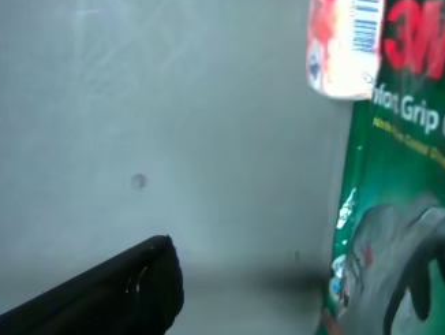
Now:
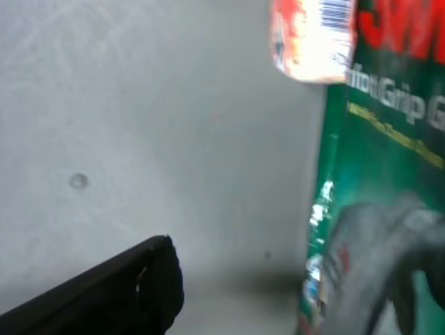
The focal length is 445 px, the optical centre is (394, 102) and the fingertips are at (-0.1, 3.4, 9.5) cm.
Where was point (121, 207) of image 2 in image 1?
[172, 205]
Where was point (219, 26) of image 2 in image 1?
[260, 50]
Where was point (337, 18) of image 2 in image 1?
[367, 44]
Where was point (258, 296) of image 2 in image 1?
[285, 293]
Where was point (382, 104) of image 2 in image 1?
[403, 118]
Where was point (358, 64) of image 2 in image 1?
[382, 84]
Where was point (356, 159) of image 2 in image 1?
[379, 166]
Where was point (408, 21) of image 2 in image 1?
[426, 47]
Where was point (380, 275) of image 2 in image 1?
[399, 266]
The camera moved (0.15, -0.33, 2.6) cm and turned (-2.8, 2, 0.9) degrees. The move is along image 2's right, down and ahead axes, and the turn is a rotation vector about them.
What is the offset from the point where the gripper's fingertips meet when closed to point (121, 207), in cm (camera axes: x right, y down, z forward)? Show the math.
In image 1: (172, 205)
Lens distortion: small
Without the rotation = (172, 205) rotated by (2.8, -2, -0.9) degrees = (156, 188)
Shift in x = 156 - 121 = 35 px
Pixels from centre = 156 - 394 = -238 px
Depth = (focal length × move right - pixels from centre × move ahead) / shift = (445 × 0.15 - (-238) × 2.6) / 35 = (66.75 - (-618.8)) / 35 = 685.55 / 35 = 19.6 cm
Right of the camera ≈ -12.2 cm
Down from the camera ≈ 4.7 cm
Offset = (right, down, depth) - fingertips = (-12.2, 4.7, 19.6) - (-0.1, 3.4, 9.5) = (-12.1, 1.3, 10.1) cm
Is that point where the fingertips would close? no
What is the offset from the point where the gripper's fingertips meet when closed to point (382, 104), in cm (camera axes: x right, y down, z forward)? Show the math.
In image 1: (403, 118)
Lens distortion: small
Without the rotation = (403, 118) rotated by (2.8, -2, -0.9) degrees = (388, 96)
Shift in y = 96 - 104 = -8 px, too small to triangulate
Depth ≈ 15.6 cm
Right of the camera = (x - centre x) × depth / focal length = (382 - 394) × 15.6 / 445 = -0.4 cm
Down from the camera = (y - centre y) × depth / focal length = (104 - 102) × 15.6 / 445 = 0.1 cm
Offset = (right, down, depth) - fingertips = (-0.4, 0.1, 15.6) - (-0.1, 3.4, 9.5) = (-0.3, -3.3, 6.1) cm
Is that point where the fingertips would close? no
